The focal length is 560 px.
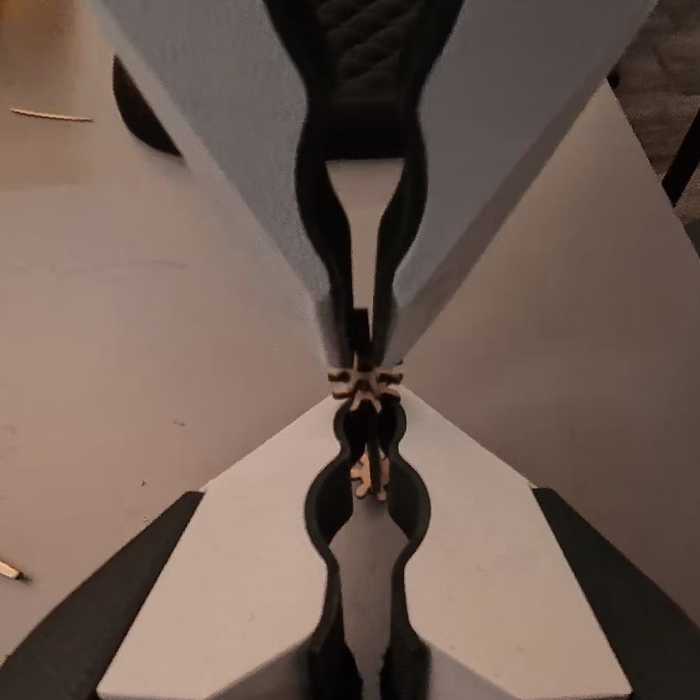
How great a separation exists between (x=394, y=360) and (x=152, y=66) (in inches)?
2.29

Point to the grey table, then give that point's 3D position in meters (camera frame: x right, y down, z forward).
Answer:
(115, 318), at (-0.081, -0.008, 0.203)

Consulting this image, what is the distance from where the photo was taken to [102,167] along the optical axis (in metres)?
0.248

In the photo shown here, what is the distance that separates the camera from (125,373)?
0.190 m

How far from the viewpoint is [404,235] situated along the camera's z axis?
81mm

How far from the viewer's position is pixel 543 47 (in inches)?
2.60

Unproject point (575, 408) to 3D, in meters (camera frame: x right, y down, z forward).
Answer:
(0.076, 0.021, 0.181)

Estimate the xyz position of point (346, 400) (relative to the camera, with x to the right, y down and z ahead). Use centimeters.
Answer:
(0.0, 1.2, 11.9)

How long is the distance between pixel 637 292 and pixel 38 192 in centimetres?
23.5

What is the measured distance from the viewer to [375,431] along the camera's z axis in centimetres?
12.4

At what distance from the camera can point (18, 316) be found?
0.204 metres

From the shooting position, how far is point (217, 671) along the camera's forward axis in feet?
0.205

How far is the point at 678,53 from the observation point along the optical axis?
1.568 metres
